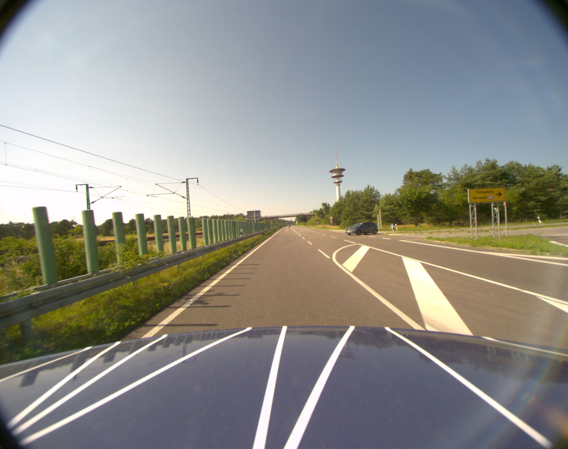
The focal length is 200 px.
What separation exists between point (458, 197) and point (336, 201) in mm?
34317

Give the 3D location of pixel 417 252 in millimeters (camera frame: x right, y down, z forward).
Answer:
(6819, 1321, 10254)

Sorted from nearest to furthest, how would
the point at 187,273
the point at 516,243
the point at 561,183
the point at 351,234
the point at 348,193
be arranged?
the point at 187,273 → the point at 516,243 → the point at 351,234 → the point at 561,183 → the point at 348,193

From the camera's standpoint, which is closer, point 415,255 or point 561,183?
point 415,255

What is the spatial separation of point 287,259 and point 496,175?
48919mm

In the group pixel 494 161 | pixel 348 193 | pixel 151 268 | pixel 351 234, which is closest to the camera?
pixel 151 268

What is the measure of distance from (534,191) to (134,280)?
63.0 metres

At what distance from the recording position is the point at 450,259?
8201 mm

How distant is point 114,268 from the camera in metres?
4.34

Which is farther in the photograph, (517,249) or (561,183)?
(561,183)

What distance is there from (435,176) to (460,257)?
6561cm

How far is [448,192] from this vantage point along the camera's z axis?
32985 mm

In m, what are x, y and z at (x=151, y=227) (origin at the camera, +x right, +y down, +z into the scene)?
(-3.75, 0.03, 5.61)

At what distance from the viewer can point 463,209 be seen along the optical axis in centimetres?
3214

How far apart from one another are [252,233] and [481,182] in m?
38.8

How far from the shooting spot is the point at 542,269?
633 cm

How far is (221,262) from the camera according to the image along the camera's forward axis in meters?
8.45

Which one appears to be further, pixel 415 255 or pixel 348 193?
pixel 348 193

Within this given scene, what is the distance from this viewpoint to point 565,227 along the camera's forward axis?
805 inches

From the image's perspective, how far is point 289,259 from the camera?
9344 millimetres

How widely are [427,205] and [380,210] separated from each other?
7344 millimetres

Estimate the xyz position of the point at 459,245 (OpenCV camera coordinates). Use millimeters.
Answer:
(10210, 1125, 11695)

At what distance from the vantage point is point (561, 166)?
43.0 meters
